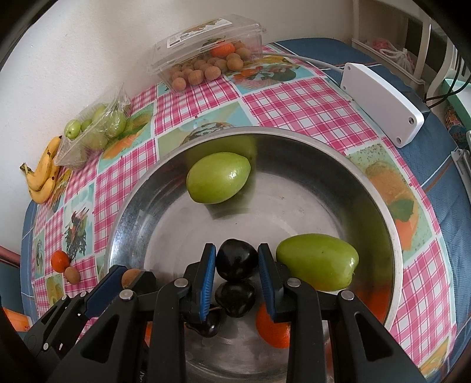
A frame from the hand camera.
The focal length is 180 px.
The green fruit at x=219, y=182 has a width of 38 millimetres.
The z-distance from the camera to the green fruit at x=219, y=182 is 132 millimetres.
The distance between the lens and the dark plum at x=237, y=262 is 111 millimetres.
